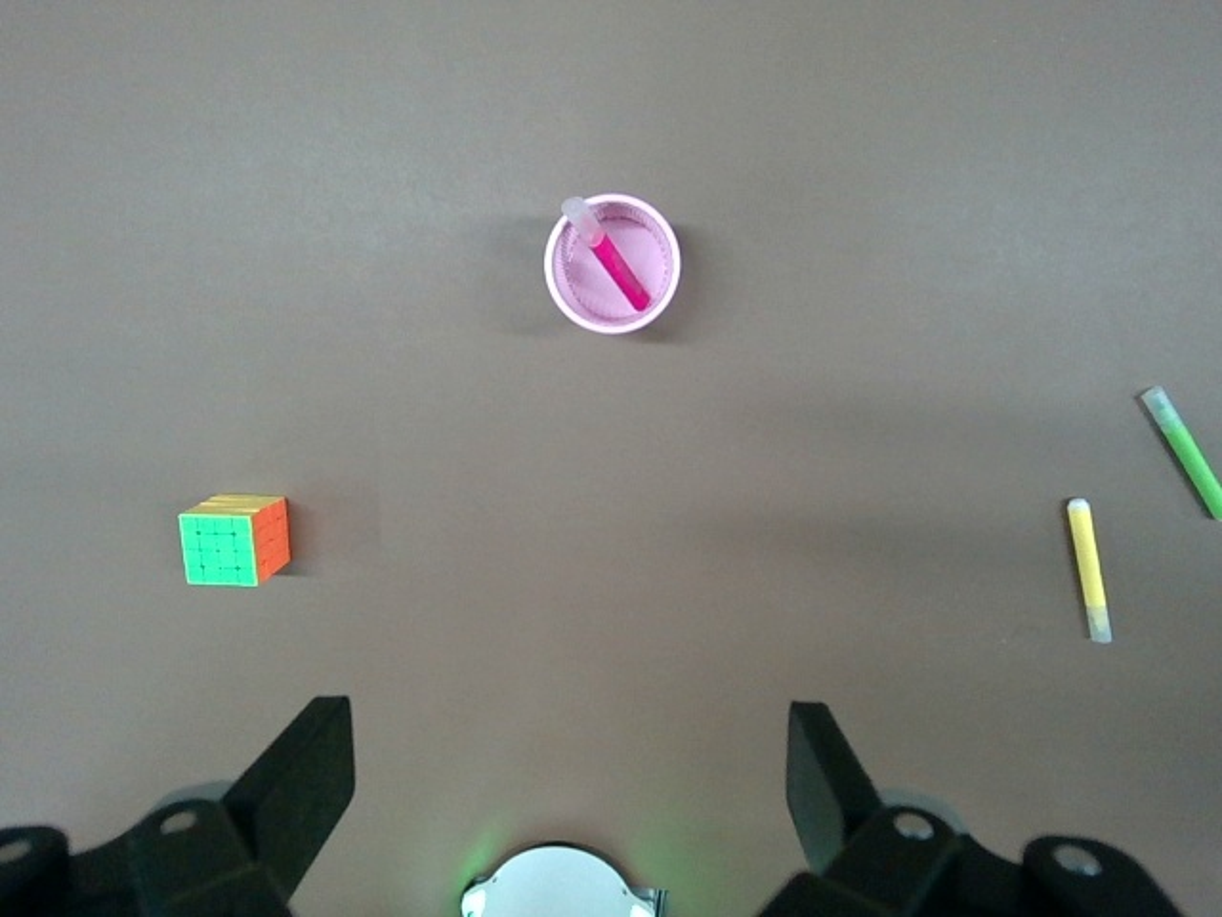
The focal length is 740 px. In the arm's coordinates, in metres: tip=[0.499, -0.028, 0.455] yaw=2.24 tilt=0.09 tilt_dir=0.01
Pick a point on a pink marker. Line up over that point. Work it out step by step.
Pink marker: pixel (575, 209)
Spot straight below the gripper: (636, 451)
Offset right in the picture ≈ -0.032 m
Offset up in the picture ≈ 0.173 m
Picture right, in the arm's axes = (cos(yaw), sin(yaw)) = (cos(2.24), sin(2.24)) = (-0.620, 0.784)
Picture up, in the arm's axes = (-sin(yaw), cos(yaw)) = (-0.784, -0.620)
Move = offset right × picture right + offset up × picture up = -0.032 × (-0.620, 0.784) + 0.173 × (-0.784, -0.620) = (-0.116, -0.132) m
New position = tip + move = (0.499, -0.028) + (-0.116, -0.132) = (0.383, -0.160) m
Length of the move = √((-0.116)² + (-0.132)²) = 0.176 m
Lined up to begin with (within 0.02 m)? 0.176 ≥ 0.02, so no
